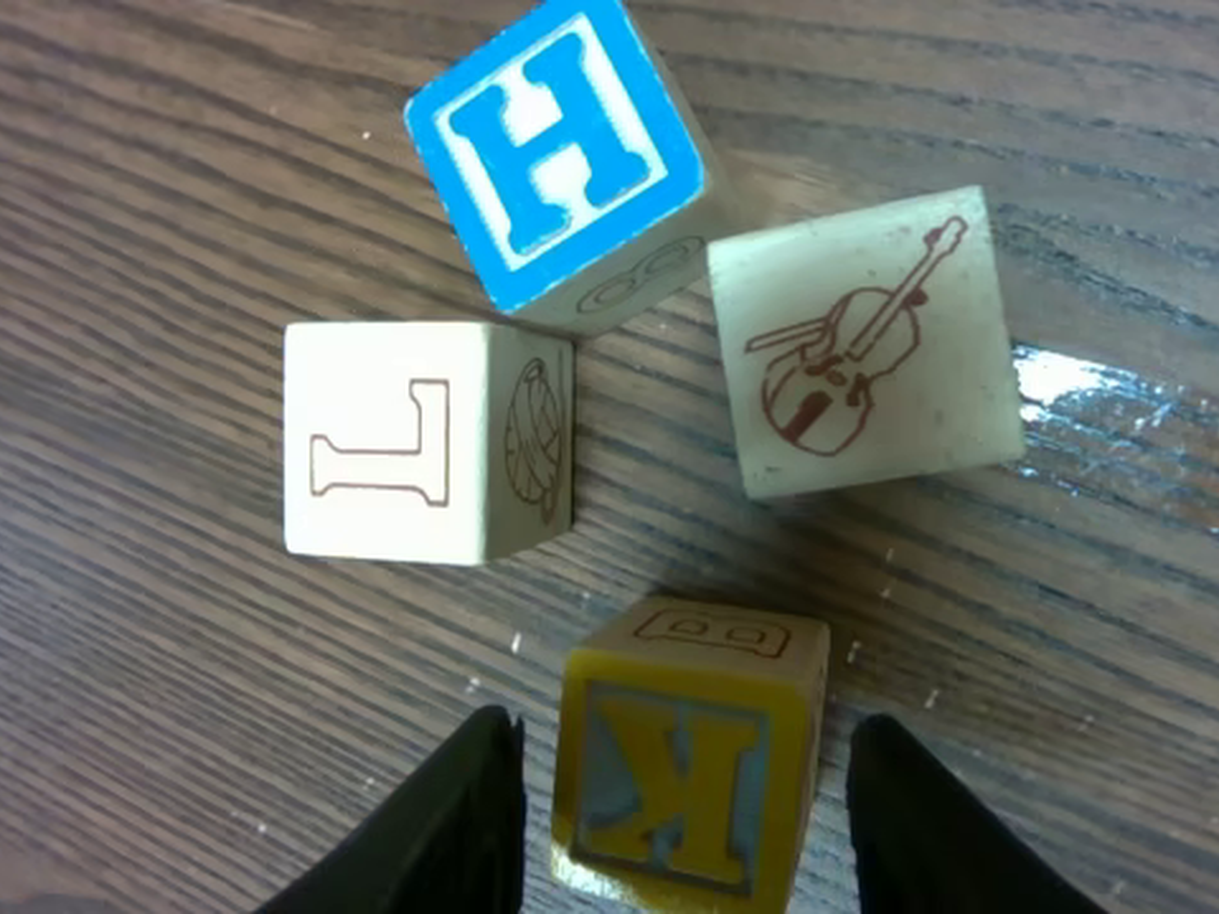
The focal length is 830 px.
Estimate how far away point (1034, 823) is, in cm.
11.6
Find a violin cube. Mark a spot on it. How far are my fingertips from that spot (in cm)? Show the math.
Where the fingertips would meet: pixel (704, 756), depth ≈ 9.5 cm
Violin cube: pixel (857, 293), depth ≈ 8.9 cm
Forward = object depth − fingertip depth = 8.9 − 9.5 = -0.6 cm
Right of the fingertips ≈ 1.6 cm
Down from the fingertips ≈ -5.2 cm
Straight-line distance = √(forward² + right² + down²) = √((-0.6)² + 1.6² + (-5.2)²) = 5.5 cm
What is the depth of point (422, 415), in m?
0.103
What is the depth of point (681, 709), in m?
0.093
